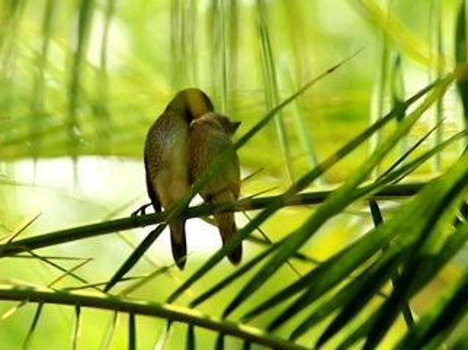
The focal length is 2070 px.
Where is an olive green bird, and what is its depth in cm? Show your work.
Pixel: (173, 160)
Endpoints: (178, 266), (179, 92)
Apparent size = √((179 - 178)² + (266 - 92)²) = 174 px
Actual size ≈ 10.5 cm
Depth = focal length · actual size / apparent size = 2070 · 10.5 / 174 = 124.9 cm
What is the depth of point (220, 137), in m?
1.222
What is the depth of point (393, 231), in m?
0.845
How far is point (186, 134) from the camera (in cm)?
122.7
